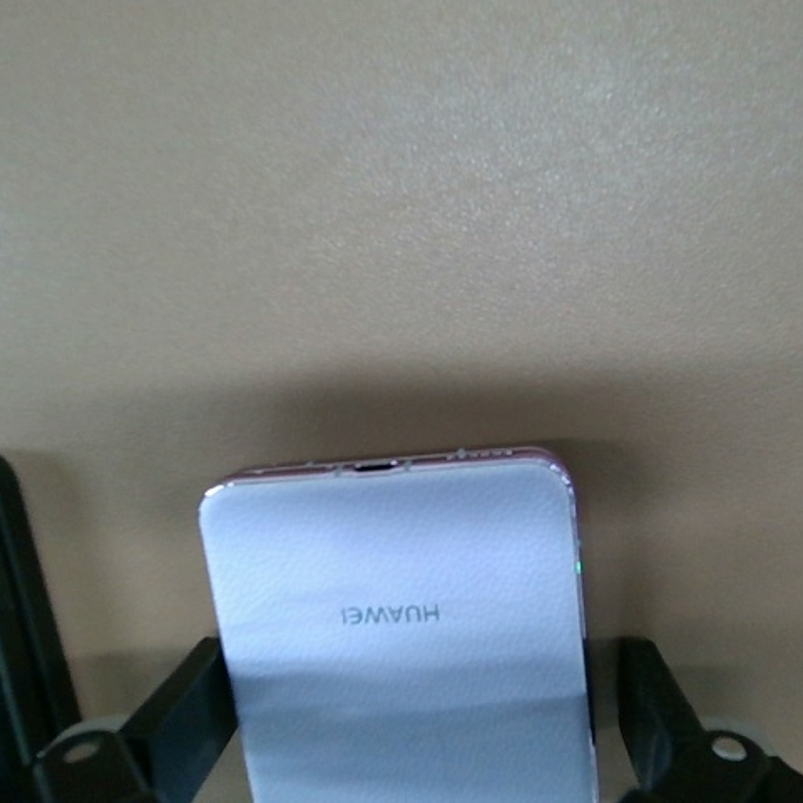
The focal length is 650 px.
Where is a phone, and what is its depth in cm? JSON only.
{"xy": [395, 594], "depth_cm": 12.7}
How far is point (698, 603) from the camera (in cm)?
13.9
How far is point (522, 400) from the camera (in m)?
0.134
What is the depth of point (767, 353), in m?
0.129
